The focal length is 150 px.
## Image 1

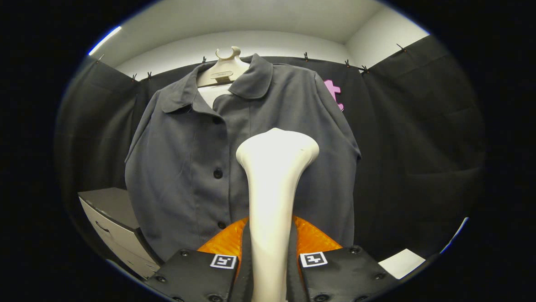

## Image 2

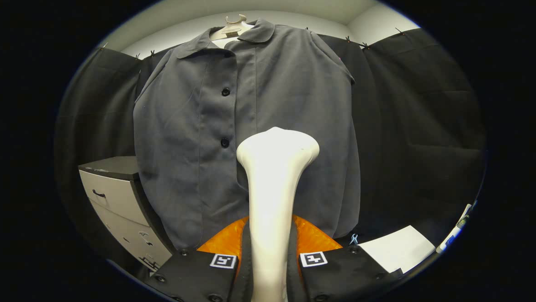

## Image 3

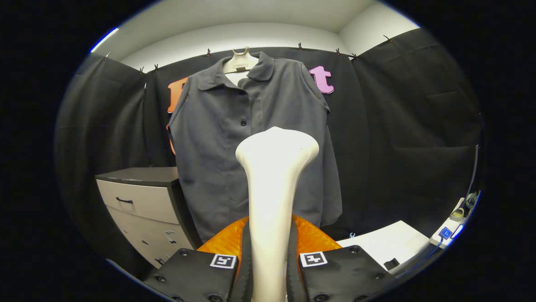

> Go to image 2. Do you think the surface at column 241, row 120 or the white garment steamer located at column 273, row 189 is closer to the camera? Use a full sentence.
Between the surface at column 241, row 120 and the white garment steamer located at column 273, row 189, the one more in the foreground is the white garment steamer located at column 273, row 189.
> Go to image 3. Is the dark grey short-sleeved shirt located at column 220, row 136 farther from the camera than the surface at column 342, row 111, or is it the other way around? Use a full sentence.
Of the dark grey short-sleeved shirt located at column 220, row 136 and the surface at column 342, row 111, the camera is farther from the surface at column 342, row 111.
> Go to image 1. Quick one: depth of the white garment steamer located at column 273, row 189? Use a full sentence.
In camera coordinates, the white garment steamer located at column 273, row 189 has a depth of 12.6 cm.
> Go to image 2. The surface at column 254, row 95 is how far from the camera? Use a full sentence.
In camera coordinates, the surface at column 254, row 95 has a depth of 23.9 cm.
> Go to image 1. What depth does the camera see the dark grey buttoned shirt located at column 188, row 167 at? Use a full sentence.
The dark grey buttoned shirt located at column 188, row 167 lies at roughly 23.0 cm from the camera.
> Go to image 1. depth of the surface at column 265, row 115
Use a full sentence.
By my estimate, the surface at column 265, row 115 is 24.6 cm from the camera.
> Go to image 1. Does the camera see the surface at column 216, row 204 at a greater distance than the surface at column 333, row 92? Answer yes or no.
No
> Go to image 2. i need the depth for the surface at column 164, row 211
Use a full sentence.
The surface at column 164, row 211 lies at roughly 22.8 cm from the camera.
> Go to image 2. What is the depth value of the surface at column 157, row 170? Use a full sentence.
By my estimate, the surface at column 157, row 170 is 23.7 cm from the camera.
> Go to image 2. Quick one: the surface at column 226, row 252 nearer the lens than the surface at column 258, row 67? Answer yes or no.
Yes
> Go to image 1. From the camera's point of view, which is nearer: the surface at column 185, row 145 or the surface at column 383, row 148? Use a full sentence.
Of the surface at column 185, row 145 and the surface at column 383, row 148, the lower depth value goes to the surface at column 185, row 145.
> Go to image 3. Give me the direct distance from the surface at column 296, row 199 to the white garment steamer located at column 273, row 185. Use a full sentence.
The distance of the surface at column 296, row 199 from the white garment steamer located at column 273, row 185 is about 27.2 cm.
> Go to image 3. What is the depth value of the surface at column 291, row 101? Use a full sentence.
From the lens, the surface at column 291, row 101 is about 38.6 cm away.
